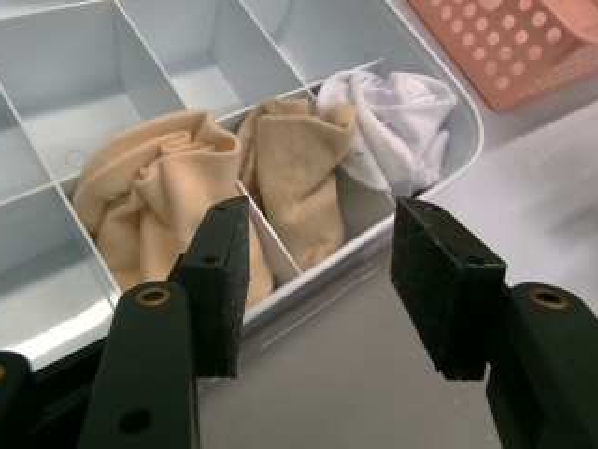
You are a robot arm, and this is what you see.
> Which one's further back, the white sock at 400,120 or the beige sock at 157,188? Reply in plain English.
Seen from the camera, of the white sock at 400,120 and the beige sock at 157,188 the further one is the white sock.
> Estimate the distance from the camera to the tan sock at 298,169. I need it in centimeters. Reply in plain English.
The photo places the tan sock at 298,169 at a depth of 18.6 cm.
> Checking: how far is the point at 350,148 from my camera right now? I need it in centimeters. Reply in plain English.
The range from the camera to the point at 350,148 is 18.7 cm.
> the depth at the point at 73,238? I need it in centimeters. Reply in plain English.
The z-distance from the camera to the point at 73,238 is 18.4 cm.
> What's the depth of the point at 187,188 in this frame? I need it in centimeters. Reply in plain English.
The estimated depth of the point at 187,188 from the camera is 15.3 cm.
> Can you estimate how far the tan sock at 298,169 is from the beige sock at 157,188? I need it in centimeters. Reply in plain English.
The segment joining the beige sock at 157,188 and the tan sock at 298,169 has a length of 6.4 cm.
> Looking at this photo, what's the depth of the point at 471,118? I need it in centimeters. Reply in plain English.
The estimated depth of the point at 471,118 from the camera is 20.4 cm.
